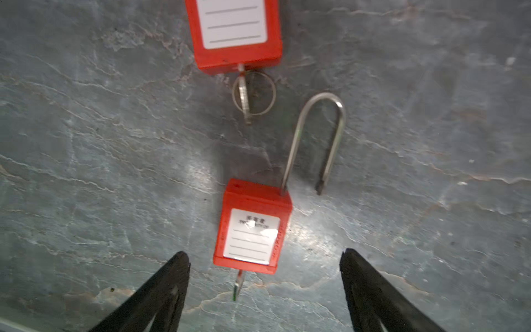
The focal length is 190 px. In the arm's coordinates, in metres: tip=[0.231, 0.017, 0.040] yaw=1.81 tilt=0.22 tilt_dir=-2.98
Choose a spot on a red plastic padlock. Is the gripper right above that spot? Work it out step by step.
Red plastic padlock: pixel (257, 205)
Spot straight below the gripper: (262, 244)
Error right in the image ≈ -0.002 m
Error up in the image ≈ 0.024 m
Image right, in the arm's axes = (cos(yaw), sin(yaw)) = (cos(1.81), sin(1.81)) = (-0.237, 0.972)
Image up, in the arm's axes = (-sin(yaw), cos(yaw)) = (-0.972, -0.237)
Move = error right × image right + error up × image up = -0.002 × (-0.237, 0.972) + 0.024 × (-0.972, -0.237) = (-0.023, -0.008) m
Goal = tip + move = (0.231, 0.017) + (-0.023, -0.008) = (0.208, 0.009) m
Distance to move = √((-0.023)² + (-0.008)²) = 0.024 m
Lined up (within 0.02 m)? 0.024 ≥ 0.02, so no
